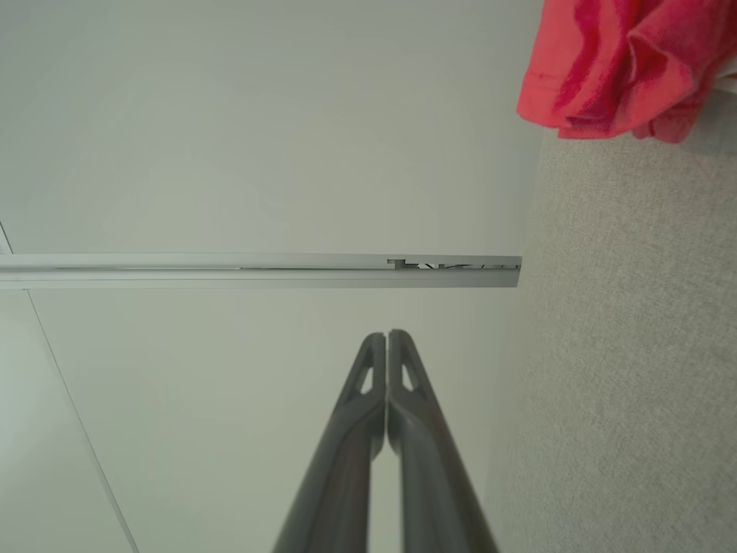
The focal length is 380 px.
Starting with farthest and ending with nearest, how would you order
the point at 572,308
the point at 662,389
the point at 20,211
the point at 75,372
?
the point at 75,372
the point at 20,211
the point at 572,308
the point at 662,389

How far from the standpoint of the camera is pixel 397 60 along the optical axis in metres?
0.636

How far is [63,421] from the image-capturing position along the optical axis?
0.922 metres

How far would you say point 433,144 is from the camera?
2.220 ft

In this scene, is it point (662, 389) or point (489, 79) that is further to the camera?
point (489, 79)

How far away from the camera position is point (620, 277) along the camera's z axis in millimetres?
214

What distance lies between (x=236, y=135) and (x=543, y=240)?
0.555 meters

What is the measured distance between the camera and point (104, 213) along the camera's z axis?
734 millimetres

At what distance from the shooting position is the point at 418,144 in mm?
677

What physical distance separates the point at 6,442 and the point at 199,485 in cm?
51.0

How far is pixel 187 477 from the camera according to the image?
3.161ft

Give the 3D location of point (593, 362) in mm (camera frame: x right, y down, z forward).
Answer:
(144, 55, 234)

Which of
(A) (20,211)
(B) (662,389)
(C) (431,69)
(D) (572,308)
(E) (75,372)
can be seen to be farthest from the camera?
(E) (75,372)

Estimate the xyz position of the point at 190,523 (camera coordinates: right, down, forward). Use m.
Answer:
(-0.508, 0.699, 1.025)

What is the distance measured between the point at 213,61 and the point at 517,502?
75.8cm

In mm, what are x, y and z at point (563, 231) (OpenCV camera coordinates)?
(154, -35, 297)

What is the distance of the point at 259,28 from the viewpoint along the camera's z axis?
0.628 metres

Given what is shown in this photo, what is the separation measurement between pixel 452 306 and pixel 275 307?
0.369 m

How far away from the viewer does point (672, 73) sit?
10.2 centimetres

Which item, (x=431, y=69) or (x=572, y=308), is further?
(x=431, y=69)

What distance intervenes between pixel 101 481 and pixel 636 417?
127.8 centimetres

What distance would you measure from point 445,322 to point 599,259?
0.563 meters

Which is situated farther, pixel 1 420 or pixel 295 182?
pixel 1 420
